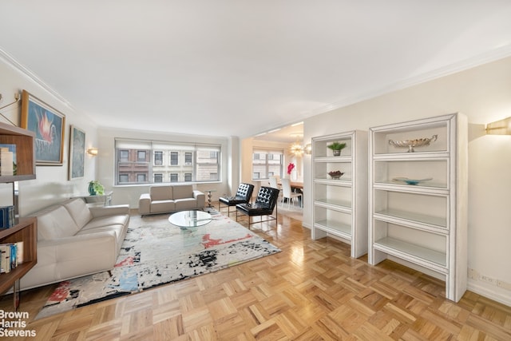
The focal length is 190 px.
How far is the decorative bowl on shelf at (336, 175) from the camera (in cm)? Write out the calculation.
Opposite edges: (327, 173), (344, 173)
True size: about 27.9 cm
Size in pixels = 344 - 327 = 17 px
Distance = focal length * true size / size in pixels = 190 * 27.9 / 17 = 311.8 cm
